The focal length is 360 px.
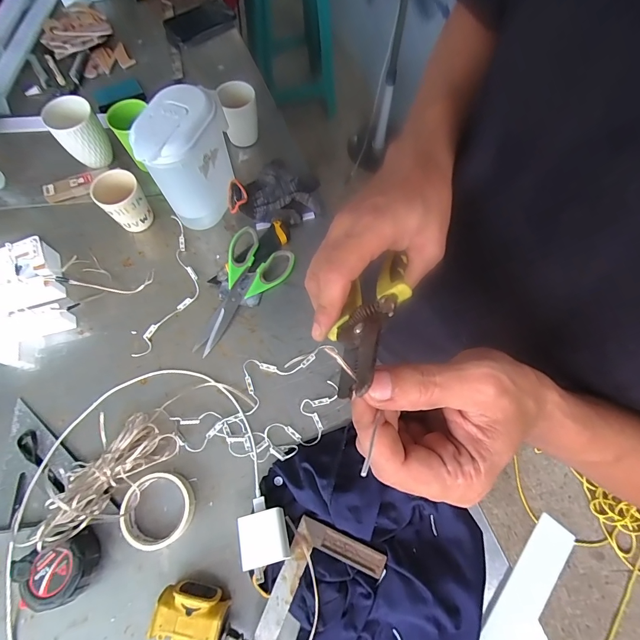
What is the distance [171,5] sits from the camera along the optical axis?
921mm

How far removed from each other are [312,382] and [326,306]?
13.63 inches

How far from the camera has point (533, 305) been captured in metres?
0.228

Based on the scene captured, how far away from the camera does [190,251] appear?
641 millimetres

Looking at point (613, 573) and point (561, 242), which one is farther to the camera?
point (613, 573)

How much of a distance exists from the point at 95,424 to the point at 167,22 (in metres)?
0.984

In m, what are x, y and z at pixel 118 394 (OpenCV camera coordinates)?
(-0.311, 0.115, 0.552)

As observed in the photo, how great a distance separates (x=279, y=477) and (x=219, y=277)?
33.5 centimetres

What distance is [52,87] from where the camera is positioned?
81.4 centimetres

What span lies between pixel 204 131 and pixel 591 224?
49.1 centimetres

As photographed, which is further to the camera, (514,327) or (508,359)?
(514,327)

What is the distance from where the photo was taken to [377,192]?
24.3 cm

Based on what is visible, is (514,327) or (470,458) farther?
(514,327)

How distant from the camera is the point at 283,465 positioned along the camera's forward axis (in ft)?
1.611

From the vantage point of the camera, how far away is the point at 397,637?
42.0cm

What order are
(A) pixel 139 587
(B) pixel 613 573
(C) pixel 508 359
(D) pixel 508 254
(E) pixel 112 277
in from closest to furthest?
(C) pixel 508 359
(D) pixel 508 254
(A) pixel 139 587
(E) pixel 112 277
(B) pixel 613 573

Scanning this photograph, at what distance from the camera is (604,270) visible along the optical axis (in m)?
0.185

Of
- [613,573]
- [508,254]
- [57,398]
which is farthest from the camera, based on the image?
[613,573]

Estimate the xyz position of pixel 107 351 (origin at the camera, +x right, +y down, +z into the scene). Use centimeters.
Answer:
(-34.7, 5.1, 58.3)

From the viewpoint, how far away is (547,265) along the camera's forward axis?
0.211 m

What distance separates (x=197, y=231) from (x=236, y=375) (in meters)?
0.284

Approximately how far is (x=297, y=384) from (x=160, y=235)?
379 millimetres

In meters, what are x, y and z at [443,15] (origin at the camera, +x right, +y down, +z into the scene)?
(0.412, -1.017, 1.193)
